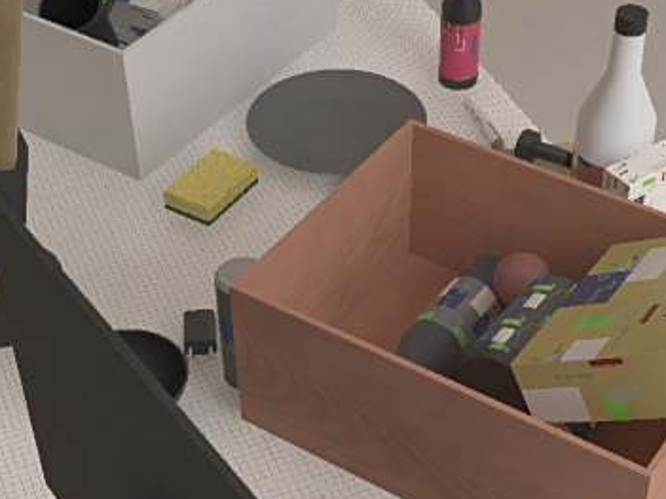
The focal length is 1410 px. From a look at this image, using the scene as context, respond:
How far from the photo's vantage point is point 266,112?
67.28 inches

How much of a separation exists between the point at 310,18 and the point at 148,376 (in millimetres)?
1052

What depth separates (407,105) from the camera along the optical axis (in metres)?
1.72

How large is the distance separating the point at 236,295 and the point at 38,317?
0.929 feet

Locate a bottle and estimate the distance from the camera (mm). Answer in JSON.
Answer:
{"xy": [460, 29], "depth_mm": 1703}

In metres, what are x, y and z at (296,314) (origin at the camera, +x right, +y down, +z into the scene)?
(-0.031, 0.055, 1.203)

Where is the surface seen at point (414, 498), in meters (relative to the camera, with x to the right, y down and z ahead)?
(0.073, 0.222, 1.250)

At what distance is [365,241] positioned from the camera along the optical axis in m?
1.42

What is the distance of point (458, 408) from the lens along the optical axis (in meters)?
1.14

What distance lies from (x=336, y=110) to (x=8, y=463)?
2.086 feet

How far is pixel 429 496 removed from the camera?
123.5cm

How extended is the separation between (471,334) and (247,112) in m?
0.48

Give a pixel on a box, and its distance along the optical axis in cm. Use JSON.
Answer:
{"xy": [653, 327], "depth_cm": 113.3}

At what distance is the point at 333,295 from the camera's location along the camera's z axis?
139.9cm

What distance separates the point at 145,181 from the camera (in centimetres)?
162.9

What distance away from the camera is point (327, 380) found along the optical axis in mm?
1226
